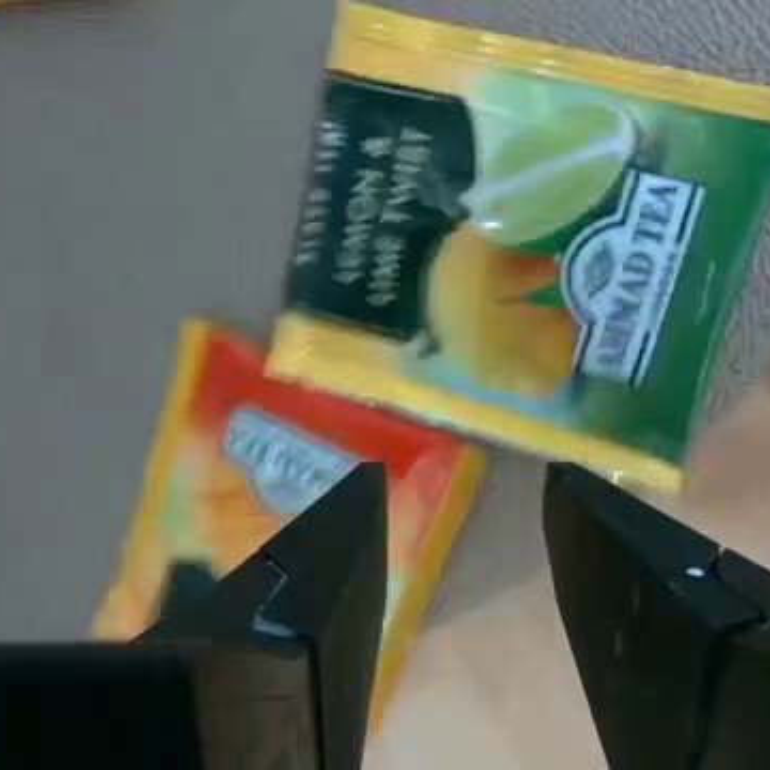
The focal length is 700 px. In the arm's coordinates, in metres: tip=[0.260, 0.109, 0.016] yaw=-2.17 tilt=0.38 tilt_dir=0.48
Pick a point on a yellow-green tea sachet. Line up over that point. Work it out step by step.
Yellow-green tea sachet: at (542, 178)
Where the gripper would land: (509, 461)
Error right in the image: about 0.004 m
Error up in the image: about 0.050 m
Image right, in the arm's axes = (cos(yaw), sin(yaw)) = (cos(-2.17), sin(-2.17)) = (-0.564, -0.826)
Image up, in the arm's axes = (-sin(yaw), cos(yaw)) = (0.826, -0.564)
Move = error right * image right + error up * image up = 0.004 * (-0.564, -0.826) + 0.050 * (0.826, -0.564) = (0.039, -0.032) m
New position = tip + move = (0.260, 0.109) + (0.039, -0.032) = (0.299, 0.077) m
Length of the move = sqrt(0.039^2 + (-0.032)^2) = 0.050 m
Lined up before moving (within 0.02 m)? 0.050 >= 0.02, so no
